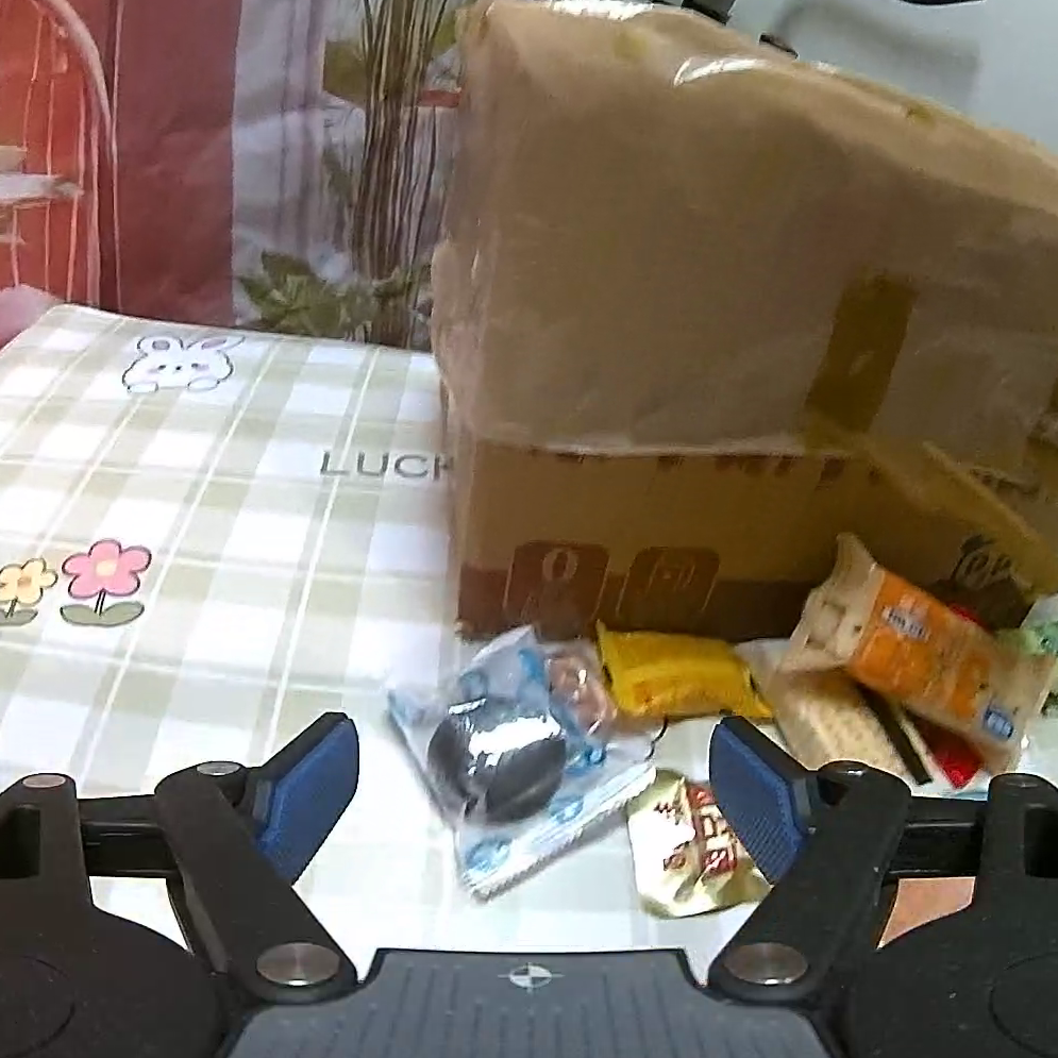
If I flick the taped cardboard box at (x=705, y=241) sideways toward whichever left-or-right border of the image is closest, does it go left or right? right
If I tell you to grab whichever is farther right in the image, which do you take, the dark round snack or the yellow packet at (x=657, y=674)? the yellow packet
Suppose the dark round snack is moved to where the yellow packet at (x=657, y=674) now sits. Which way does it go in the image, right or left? right
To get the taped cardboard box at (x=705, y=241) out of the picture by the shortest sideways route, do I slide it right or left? right
